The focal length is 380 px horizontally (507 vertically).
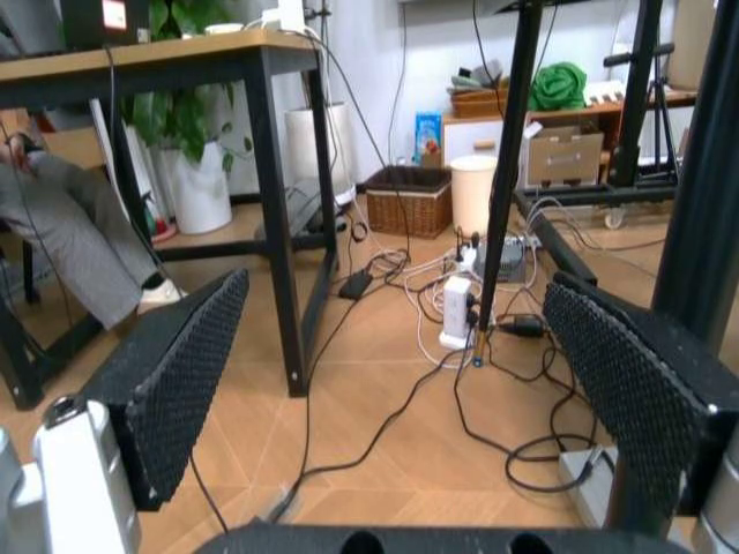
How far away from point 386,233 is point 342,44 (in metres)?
1.06

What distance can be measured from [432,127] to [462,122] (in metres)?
0.20

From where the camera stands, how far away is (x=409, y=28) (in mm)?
2325

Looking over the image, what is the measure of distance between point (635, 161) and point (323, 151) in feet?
4.79

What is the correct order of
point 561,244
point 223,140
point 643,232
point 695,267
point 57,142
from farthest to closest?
point 223,140
point 57,142
point 643,232
point 561,244
point 695,267

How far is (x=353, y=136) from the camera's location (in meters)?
2.54

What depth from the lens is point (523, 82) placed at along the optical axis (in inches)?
31.97

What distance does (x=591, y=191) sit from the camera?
1.84m

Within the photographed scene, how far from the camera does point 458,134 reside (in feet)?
7.12

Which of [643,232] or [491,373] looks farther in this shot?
[643,232]

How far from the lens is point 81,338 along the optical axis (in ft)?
4.56

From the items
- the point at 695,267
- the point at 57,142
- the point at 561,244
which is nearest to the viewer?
the point at 695,267

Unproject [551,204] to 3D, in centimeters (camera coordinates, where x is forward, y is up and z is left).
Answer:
(187.8, 28.8, -92.1)

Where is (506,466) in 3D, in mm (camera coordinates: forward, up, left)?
(843, -314, -312)

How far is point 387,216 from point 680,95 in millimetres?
1682

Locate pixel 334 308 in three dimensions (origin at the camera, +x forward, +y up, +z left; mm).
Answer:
(1474, -81, 133)

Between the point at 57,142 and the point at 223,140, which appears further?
the point at 223,140

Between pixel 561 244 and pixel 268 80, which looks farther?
pixel 561 244

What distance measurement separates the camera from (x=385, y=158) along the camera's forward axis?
2561 mm

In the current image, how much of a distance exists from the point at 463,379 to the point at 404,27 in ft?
6.12

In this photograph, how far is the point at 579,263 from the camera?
123.6cm

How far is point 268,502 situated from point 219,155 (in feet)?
5.99

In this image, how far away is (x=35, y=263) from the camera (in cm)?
198.4
